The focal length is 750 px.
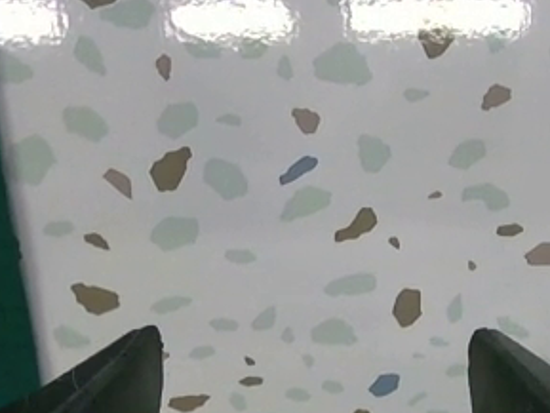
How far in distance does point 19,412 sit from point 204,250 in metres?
0.195

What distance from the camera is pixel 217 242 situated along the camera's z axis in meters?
0.293

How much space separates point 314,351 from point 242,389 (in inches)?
1.55

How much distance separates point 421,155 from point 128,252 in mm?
118

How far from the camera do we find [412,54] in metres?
0.253

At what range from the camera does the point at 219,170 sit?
27.6 cm

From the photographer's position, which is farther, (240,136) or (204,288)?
(204,288)

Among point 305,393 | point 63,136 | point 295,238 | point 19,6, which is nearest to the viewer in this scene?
point 19,6

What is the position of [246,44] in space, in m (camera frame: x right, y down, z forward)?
(-0.009, -0.053, 0.251)

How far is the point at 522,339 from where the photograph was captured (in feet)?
1.056

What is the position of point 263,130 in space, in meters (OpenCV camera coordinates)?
(-0.004, -0.027, 0.268)

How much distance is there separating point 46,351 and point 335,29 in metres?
0.182

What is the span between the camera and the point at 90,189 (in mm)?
280

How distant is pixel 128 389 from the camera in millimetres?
123

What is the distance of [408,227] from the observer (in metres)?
0.290

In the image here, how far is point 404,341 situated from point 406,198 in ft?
0.240

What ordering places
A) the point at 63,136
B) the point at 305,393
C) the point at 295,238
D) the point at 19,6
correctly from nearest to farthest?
the point at 19,6 < the point at 63,136 < the point at 295,238 < the point at 305,393

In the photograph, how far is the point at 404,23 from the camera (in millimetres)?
248

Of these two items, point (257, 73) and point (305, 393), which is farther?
point (305, 393)

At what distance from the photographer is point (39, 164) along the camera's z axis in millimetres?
274

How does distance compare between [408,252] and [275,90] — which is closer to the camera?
[275,90]

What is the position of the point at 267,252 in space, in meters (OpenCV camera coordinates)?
(-0.003, 0.018, 0.296)
